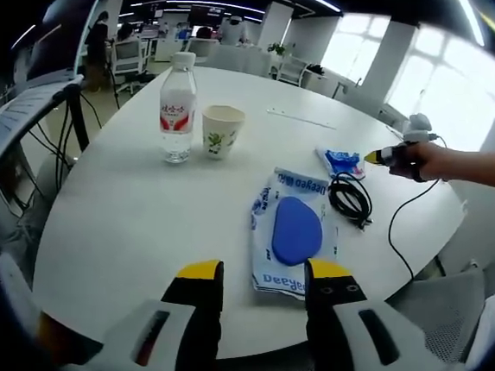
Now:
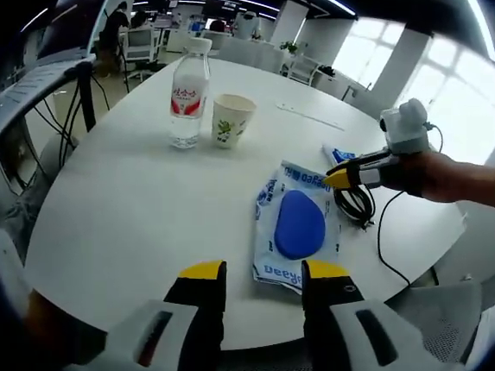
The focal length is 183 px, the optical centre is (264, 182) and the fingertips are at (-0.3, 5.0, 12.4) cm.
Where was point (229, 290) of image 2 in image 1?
[230, 301]
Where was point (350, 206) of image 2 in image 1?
[346, 207]
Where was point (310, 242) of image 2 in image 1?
[307, 248]
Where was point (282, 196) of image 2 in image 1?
[276, 203]
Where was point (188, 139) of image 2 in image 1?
[180, 153]
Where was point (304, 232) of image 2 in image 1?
[301, 238]
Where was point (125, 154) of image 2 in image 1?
[120, 172]
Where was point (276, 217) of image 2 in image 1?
[272, 225]
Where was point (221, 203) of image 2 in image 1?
[217, 215]
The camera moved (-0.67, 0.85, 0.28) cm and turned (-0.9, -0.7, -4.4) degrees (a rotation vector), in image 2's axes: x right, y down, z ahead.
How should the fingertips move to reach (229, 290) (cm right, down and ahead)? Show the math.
Same point in image 1: (230, 301)
Lens distortion: too large to triangulate
Depth by eye ≈ 16.1 cm
Right of the camera ≈ -3.6 cm
Down from the camera ≈ 11.1 cm
Offset = (right, down, depth) - fingertips = (-3.6, 11.1, 16.1) - (-0.3, 5.0, 12.4) = (-3.3, 6.1, 3.7) cm
Between the fingers? no
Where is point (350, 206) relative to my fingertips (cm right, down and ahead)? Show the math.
Same point in image 1: (346, 207)
Lens distortion: small
Without the rotation = (346, 207) rotated by (0.9, 0.7, 4.4) degrees = (346, 211)
Disparity in y = 211 - 206 = 5 px, too small to triangulate
Depth by eye ≈ 30.1 cm
Right of the camera ≈ 15.4 cm
Down from the camera ≈ 4.3 cm
Offset = (right, down, depth) - fingertips = (15.4, 4.3, 30.1) - (-0.3, 5.0, 12.4) = (15.7, -0.7, 17.7) cm
Between the fingers? no
